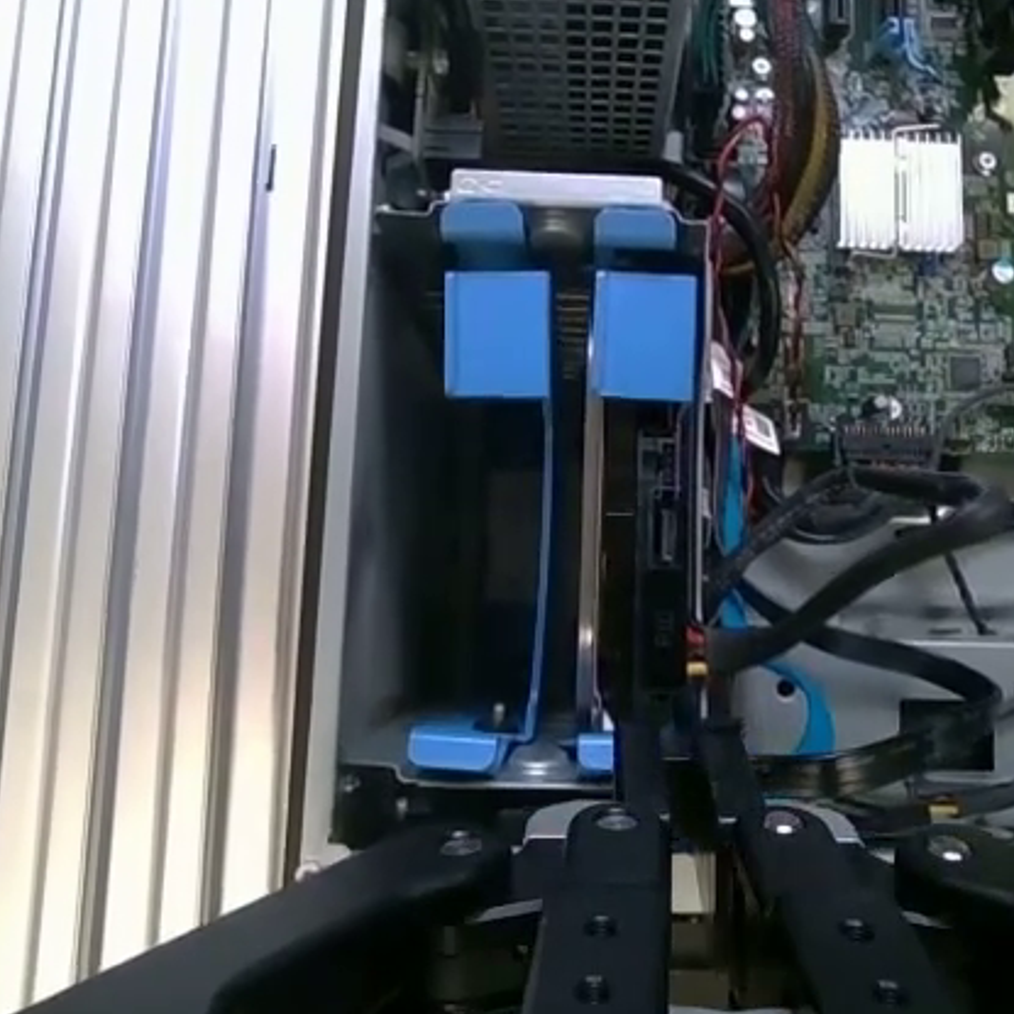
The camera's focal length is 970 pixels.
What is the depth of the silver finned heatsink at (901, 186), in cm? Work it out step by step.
True span: about 4.3 cm
Endpoints: (901, 133), (901, 250)
Span in the image = 250 - 133 = 117 px
Depth = focal length * true span / span in the image = 970 * 4.3 / 117 = 35.6 cm
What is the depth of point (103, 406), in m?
0.347
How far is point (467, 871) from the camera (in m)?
0.095
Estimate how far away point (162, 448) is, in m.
0.346
